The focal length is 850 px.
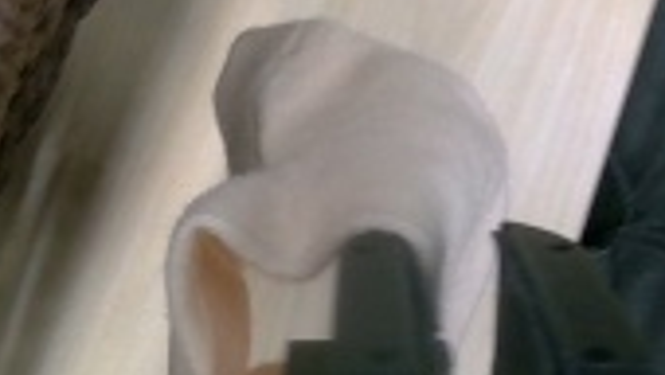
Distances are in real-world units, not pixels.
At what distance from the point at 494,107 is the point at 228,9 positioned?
89mm

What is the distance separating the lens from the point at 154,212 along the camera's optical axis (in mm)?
237

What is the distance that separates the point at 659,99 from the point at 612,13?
0.12 meters

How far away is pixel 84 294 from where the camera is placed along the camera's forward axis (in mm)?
230

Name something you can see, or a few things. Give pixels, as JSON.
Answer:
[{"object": "pale pink sock", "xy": [365, 142]}]

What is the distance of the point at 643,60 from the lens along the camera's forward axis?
15.23 inches

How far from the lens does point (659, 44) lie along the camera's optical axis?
1.259ft

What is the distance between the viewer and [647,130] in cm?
40.0

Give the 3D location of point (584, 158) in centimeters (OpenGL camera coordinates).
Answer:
(8.5, 1.0, -28.2)

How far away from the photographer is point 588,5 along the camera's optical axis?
0.29 meters

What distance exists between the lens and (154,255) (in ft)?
0.78

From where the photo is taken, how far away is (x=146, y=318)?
9.25 inches

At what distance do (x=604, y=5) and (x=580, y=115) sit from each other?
39 mm

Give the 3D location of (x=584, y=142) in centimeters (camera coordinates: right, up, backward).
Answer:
(8.5, 1.5, -28.2)
